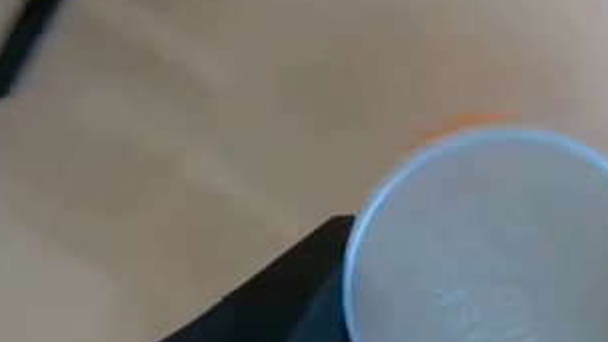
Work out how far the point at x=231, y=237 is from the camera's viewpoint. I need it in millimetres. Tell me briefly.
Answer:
The point at x=231, y=237 sits 223 millimetres from the camera.
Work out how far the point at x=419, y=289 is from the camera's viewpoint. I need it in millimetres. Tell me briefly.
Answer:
The point at x=419, y=289 sits 90 millimetres from the camera.
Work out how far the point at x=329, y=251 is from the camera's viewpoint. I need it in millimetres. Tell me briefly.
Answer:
The point at x=329, y=251 sits 90 millimetres from the camera.
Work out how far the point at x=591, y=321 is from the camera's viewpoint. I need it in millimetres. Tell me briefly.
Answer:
The point at x=591, y=321 sits 85 millimetres from the camera.
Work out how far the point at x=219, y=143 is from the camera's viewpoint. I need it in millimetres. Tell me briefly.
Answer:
The point at x=219, y=143 sits 217 millimetres from the camera.
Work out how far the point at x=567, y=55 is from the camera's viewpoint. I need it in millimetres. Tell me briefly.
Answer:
The point at x=567, y=55 sits 188 millimetres from the camera.
